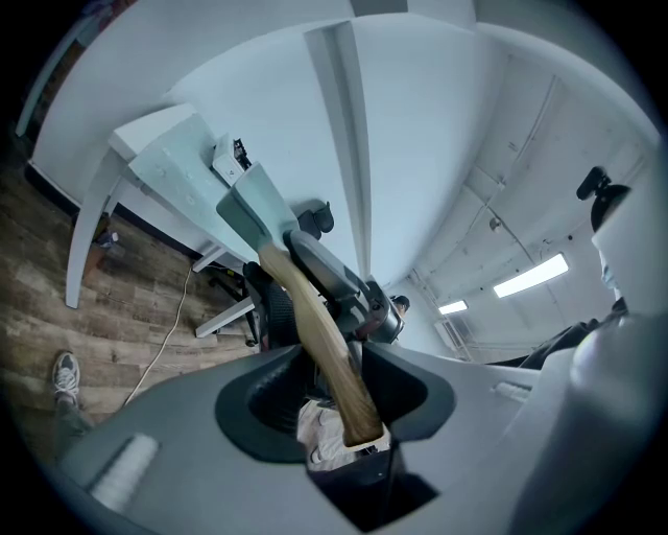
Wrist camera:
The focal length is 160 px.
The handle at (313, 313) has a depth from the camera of 10.2 cm.
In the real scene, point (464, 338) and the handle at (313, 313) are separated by 508.5 cm, point to point.
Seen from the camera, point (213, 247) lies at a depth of 101.8 cm.
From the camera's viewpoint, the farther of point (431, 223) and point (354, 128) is point (431, 223).
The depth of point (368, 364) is 9.5 cm.
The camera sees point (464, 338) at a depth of 325.2 cm.
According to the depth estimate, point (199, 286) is 96.7 cm from the camera.
